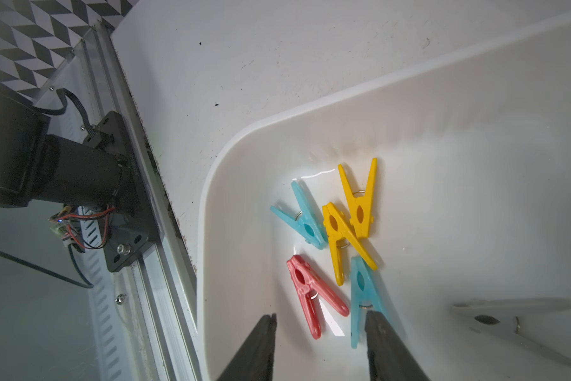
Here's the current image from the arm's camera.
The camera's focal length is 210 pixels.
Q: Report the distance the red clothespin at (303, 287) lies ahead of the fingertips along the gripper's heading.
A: 2.1 inches
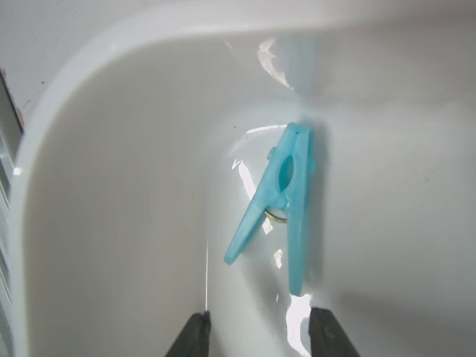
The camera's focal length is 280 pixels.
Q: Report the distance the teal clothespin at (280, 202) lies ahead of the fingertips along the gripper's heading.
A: 0.9 inches
